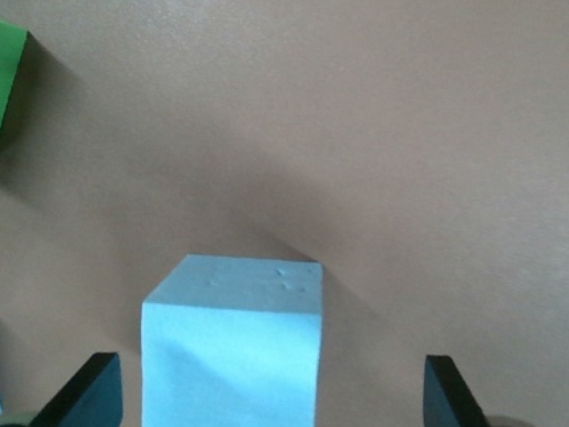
Measure the spot at column 396, row 97 to the spot at column 47, row 133, straight line. Report lengths in inches. -> ~6.0 in.
Next, the distance between the spot at column 150, row 399 and the spot at column 277, row 285. Report lengths in inches. -> ~2.3 in.
Is the spot at column 150, row 399 nearer than 4 in to the camera or not? -> No.
